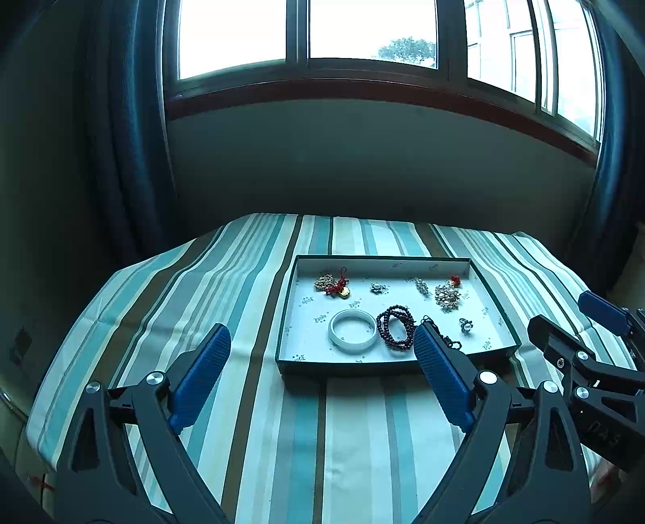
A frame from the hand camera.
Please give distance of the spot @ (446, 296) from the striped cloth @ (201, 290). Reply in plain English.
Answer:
About 16.5 in, straight-line.
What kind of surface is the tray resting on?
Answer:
A surface covered with striped cloth
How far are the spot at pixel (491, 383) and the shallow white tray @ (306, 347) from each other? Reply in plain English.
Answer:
~10.6 in
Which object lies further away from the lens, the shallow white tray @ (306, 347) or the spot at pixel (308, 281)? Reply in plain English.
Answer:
Probably the spot at pixel (308, 281).
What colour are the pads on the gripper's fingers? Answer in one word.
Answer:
Blue
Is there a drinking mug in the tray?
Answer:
No, there is no mug in the tray.
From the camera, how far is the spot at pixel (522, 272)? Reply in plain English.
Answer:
Estimated at 17.2 in.
